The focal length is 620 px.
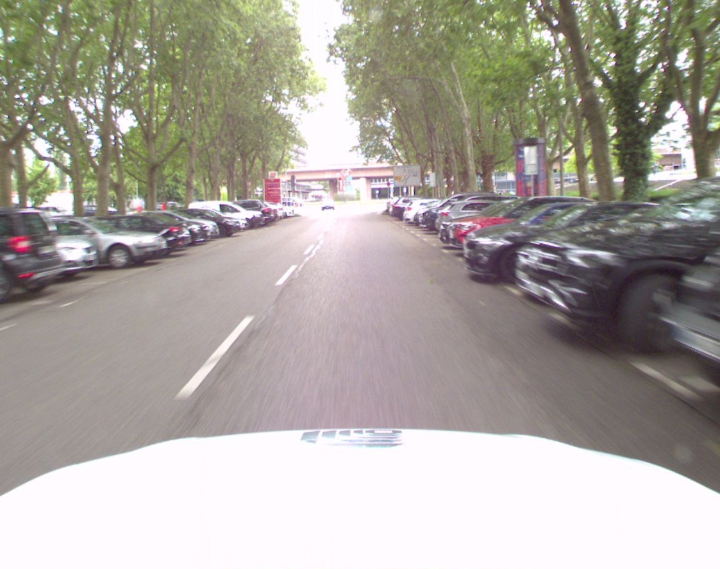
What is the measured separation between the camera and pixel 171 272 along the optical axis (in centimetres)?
1413

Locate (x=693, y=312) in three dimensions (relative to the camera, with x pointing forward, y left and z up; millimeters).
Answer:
(4471, -2307, -174)

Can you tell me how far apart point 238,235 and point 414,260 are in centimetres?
1526

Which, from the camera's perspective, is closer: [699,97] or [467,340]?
[467,340]

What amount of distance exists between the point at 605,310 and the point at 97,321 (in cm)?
639

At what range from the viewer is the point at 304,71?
55.2m

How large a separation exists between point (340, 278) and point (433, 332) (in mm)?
4766

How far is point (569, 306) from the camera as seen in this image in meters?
6.42

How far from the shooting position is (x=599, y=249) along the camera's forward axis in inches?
243

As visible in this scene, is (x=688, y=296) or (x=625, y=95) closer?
(x=688, y=296)

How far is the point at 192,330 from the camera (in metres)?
7.54

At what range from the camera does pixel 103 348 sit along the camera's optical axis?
6.79 meters

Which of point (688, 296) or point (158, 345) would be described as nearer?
point (688, 296)

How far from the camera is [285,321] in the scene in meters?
7.87

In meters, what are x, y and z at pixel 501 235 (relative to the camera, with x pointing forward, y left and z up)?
(10.97, -2.45, 0.89)

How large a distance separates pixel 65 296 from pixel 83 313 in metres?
2.39

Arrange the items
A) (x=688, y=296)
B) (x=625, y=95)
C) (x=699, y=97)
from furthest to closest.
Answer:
(x=625, y=95) → (x=699, y=97) → (x=688, y=296)

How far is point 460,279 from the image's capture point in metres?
11.3

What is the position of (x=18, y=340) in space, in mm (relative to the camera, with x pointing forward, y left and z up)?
(7558, 4136, -641)

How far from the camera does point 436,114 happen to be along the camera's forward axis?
50134 millimetres

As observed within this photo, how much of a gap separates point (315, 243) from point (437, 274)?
962 cm

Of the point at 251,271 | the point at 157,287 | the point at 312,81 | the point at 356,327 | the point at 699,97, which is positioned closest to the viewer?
the point at 356,327

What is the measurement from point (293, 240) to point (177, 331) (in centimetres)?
1641
